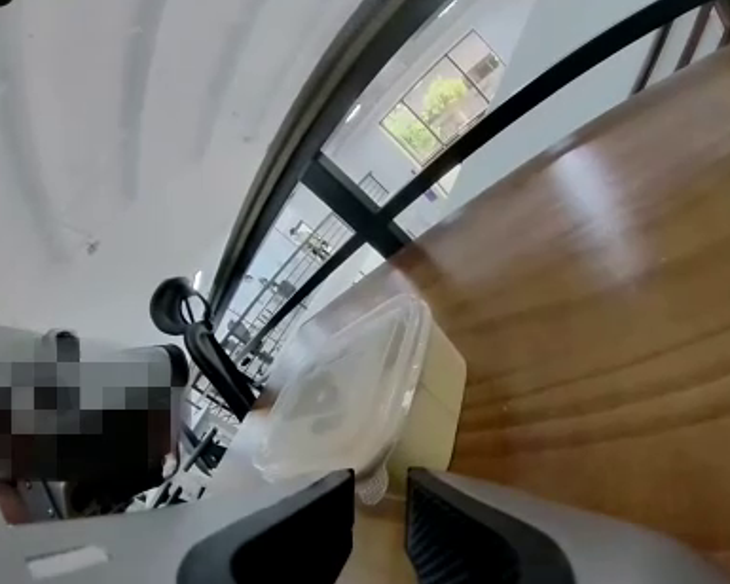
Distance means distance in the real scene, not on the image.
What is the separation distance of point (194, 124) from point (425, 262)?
5683 mm

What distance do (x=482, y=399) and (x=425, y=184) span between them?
1.457ft

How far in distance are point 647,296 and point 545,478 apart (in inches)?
4.13

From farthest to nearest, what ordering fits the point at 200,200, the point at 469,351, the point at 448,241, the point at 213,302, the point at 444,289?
the point at 200,200 > the point at 213,302 > the point at 448,241 > the point at 444,289 > the point at 469,351

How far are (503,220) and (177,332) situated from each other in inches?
42.06

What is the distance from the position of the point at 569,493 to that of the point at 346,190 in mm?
588

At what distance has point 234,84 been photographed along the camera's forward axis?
4.281m

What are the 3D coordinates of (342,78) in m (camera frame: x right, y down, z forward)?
(-0.041, -0.360, 0.444)

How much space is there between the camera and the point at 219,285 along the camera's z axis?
104.5cm

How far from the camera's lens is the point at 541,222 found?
23.3 centimetres

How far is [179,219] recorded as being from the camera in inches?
185.03

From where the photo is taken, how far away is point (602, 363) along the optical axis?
110mm

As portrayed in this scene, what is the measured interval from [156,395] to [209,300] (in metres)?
1.144

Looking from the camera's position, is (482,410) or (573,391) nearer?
(573,391)

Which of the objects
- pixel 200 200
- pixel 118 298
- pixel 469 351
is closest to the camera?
pixel 469 351

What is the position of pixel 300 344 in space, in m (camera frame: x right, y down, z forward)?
(-0.151, 0.119, 0.656)

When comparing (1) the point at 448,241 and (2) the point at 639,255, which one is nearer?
(2) the point at 639,255

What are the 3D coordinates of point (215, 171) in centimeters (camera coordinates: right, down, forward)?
(-280.9, -232.7, 510.0)

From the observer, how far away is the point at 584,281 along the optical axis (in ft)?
0.498

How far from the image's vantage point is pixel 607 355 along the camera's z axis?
0.110 meters

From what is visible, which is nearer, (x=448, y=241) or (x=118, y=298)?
(x=448, y=241)

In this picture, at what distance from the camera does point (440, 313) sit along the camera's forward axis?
0.265 m

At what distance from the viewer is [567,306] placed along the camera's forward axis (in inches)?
5.94
